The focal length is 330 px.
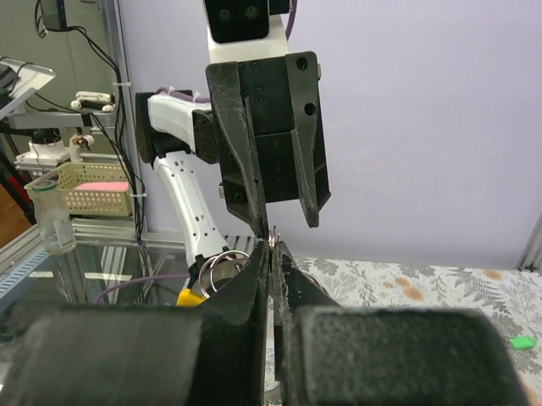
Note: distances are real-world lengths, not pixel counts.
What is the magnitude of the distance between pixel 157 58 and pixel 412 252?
768mm

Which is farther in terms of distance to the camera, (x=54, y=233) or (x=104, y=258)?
(x=104, y=258)

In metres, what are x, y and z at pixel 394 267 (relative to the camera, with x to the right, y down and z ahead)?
(0.288, 0.146, 0.792)

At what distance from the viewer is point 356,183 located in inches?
31.38

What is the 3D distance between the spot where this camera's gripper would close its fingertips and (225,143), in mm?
104

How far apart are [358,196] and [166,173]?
18.39 inches

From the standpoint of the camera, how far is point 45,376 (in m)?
0.030

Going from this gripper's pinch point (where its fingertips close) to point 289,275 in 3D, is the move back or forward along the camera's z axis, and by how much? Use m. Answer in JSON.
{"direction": "back", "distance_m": 0.048}

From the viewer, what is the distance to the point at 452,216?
0.822 m

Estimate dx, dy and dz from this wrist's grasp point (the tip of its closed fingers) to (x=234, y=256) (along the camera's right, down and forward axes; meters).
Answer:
(-0.065, 0.063, 0.396)

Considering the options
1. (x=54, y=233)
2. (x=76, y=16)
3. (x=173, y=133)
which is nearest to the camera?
(x=173, y=133)

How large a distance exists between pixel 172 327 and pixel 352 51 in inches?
29.06

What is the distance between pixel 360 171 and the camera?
78.4 centimetres

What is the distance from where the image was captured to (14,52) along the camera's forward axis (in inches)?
81.09

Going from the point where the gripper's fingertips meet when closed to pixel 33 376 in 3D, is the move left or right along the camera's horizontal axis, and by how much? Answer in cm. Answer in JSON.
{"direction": "left", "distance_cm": 2.1}

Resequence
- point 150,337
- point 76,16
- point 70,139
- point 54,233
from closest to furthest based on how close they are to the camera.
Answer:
point 150,337 < point 76,16 < point 54,233 < point 70,139

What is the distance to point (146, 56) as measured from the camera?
0.690 meters

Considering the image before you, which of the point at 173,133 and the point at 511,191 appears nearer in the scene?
the point at 173,133

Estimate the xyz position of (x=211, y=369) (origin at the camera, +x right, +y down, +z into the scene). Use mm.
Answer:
(-6, 16, 33)

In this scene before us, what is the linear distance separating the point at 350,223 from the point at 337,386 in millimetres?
838

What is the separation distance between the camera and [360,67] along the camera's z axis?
0.683 meters

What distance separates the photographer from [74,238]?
0.781 metres

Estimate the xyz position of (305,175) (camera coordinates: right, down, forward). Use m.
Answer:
(0.017, -0.018, 0.186)

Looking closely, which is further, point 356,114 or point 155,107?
point 356,114

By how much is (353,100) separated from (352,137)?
0.268ft

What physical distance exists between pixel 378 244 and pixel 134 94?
2.269 ft

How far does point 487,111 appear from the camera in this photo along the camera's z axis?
709mm
